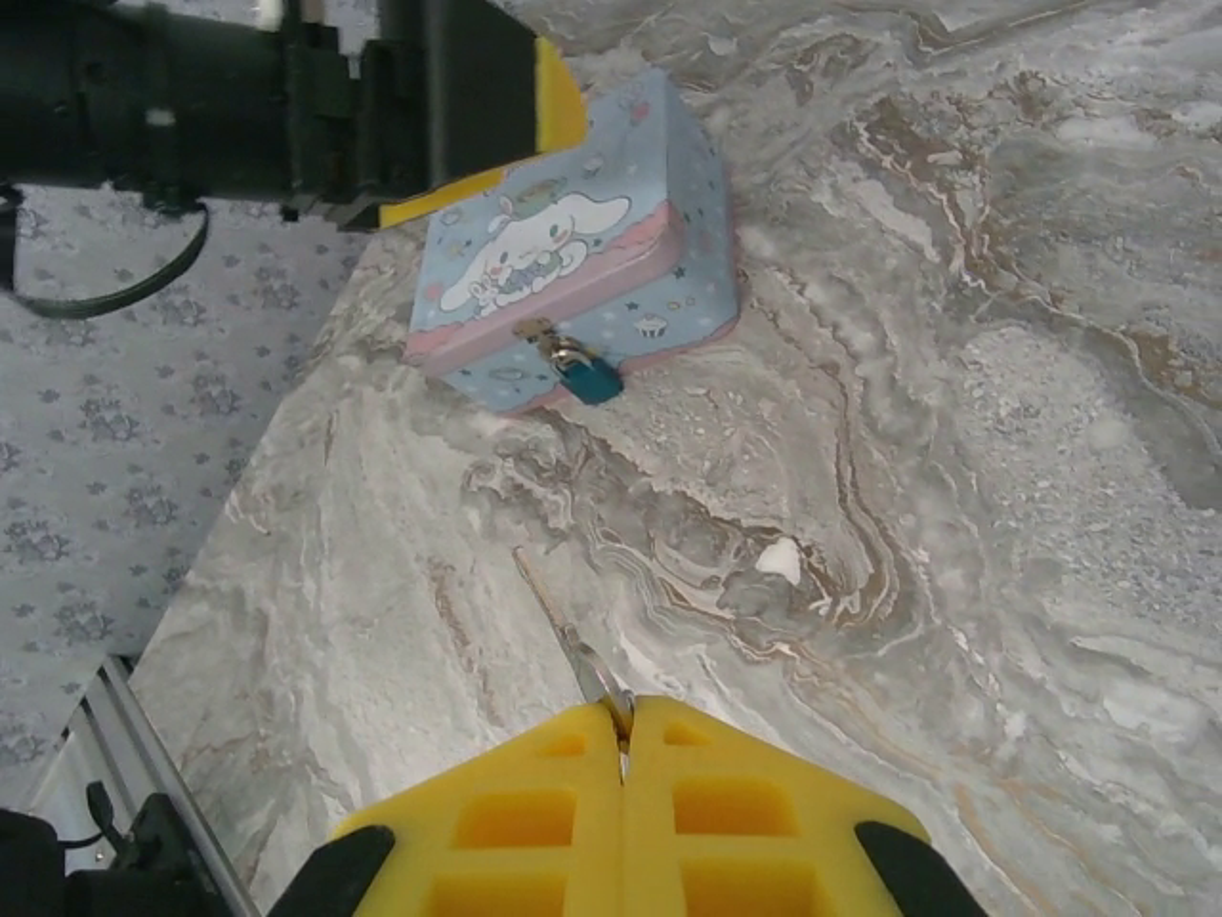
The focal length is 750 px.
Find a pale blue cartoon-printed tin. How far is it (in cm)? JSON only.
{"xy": [600, 243], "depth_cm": 35.2}
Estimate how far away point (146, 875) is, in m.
0.44
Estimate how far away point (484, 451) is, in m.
0.47
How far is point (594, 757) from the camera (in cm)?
7.6
